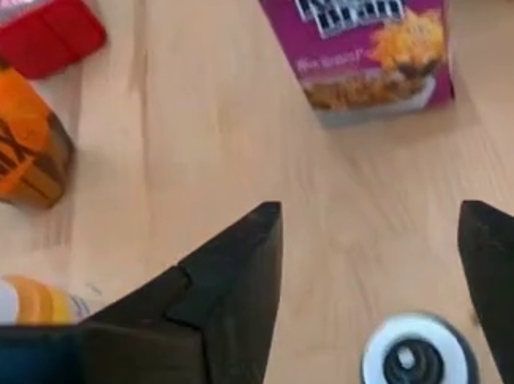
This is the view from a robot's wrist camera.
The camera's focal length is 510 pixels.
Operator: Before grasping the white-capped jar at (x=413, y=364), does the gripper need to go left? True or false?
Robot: false
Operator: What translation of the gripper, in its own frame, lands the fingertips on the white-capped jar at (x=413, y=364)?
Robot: right: 2.8 cm, down: 10.9 cm and forward: 7.0 cm
